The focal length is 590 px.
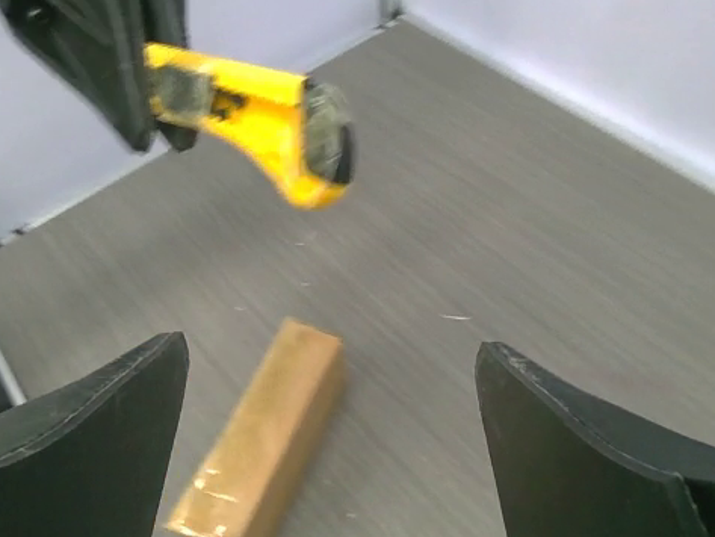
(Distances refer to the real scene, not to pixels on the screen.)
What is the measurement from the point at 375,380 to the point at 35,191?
1.700 feet

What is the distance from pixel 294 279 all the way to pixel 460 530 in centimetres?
29.0

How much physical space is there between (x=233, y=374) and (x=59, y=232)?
29.6 cm

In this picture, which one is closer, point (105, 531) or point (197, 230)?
point (105, 531)

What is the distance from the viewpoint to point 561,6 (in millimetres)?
729

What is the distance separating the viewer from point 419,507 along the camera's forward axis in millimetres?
477

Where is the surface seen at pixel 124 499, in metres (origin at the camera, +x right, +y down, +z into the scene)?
(-0.044, 0.043, 0.108)

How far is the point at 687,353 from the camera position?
0.545m

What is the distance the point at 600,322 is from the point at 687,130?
0.281 m

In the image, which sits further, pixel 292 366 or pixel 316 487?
pixel 316 487

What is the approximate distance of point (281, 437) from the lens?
0.422 meters

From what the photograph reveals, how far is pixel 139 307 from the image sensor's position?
2.000 ft

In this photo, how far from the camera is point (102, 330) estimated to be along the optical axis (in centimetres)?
59.6

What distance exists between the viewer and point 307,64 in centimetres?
84.6

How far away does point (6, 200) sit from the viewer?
0.732m

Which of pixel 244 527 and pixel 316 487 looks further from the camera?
pixel 316 487

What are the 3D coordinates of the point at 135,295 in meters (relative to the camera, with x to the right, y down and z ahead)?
(-0.236, 0.029, 0.619)

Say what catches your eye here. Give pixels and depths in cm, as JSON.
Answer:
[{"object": "box", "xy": [259, 440], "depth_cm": 42.0}]
